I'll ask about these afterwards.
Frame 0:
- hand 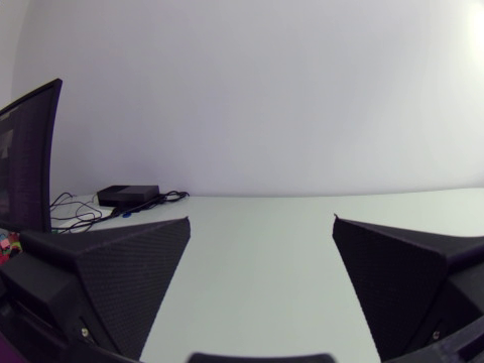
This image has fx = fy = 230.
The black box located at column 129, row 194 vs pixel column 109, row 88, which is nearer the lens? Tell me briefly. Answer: The black box located at column 129, row 194.
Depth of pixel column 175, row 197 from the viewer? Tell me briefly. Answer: Roughly 85.8 centimetres.
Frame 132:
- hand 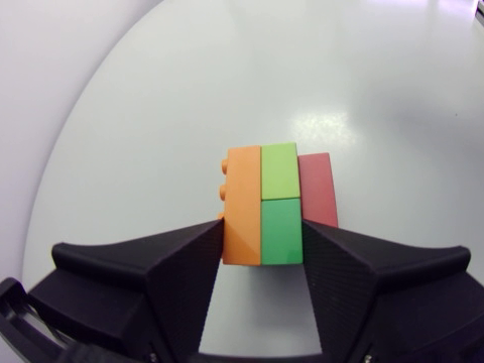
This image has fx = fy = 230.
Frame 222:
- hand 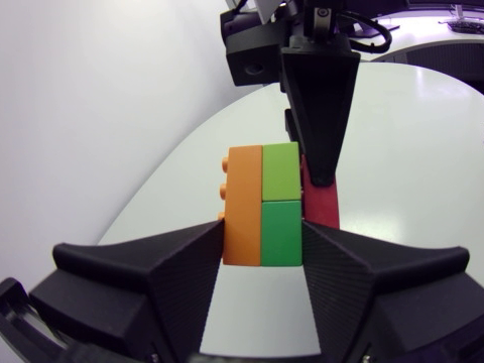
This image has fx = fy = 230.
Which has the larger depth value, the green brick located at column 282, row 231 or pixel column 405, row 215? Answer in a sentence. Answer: It's pixel column 405, row 215.
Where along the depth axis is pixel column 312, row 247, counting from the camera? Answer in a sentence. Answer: It's roughly 7.9 centimetres from the lens.
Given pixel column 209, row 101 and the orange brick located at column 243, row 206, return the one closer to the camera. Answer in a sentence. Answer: I'd say the orange brick located at column 243, row 206.
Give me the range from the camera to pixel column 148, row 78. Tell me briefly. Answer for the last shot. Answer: Maybe 68.9 centimetres.
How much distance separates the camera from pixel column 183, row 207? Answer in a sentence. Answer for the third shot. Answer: It's roughly 49.5 centimetres from the lens.
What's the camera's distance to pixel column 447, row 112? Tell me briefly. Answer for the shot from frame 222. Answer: About 32.6 centimetres from the camera.
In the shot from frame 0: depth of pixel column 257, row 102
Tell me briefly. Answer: Looks like 74.1 centimetres.
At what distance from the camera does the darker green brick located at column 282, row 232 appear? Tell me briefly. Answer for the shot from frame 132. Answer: 9.9 centimetres.
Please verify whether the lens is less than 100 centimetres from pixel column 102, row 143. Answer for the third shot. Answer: Yes
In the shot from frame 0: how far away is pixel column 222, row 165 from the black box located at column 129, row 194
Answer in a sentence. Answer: My estimate is 35.3 centimetres.
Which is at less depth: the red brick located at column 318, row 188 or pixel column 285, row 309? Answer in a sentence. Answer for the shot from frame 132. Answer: That's the red brick located at column 318, row 188.
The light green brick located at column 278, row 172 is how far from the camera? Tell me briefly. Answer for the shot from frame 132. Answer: Around 11.0 centimetres.
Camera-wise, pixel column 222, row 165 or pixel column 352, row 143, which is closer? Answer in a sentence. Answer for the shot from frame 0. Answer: Pixel column 352, row 143 is the nearer one.
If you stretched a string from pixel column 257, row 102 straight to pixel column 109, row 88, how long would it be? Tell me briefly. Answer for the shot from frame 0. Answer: Around 68.8 centimetres.
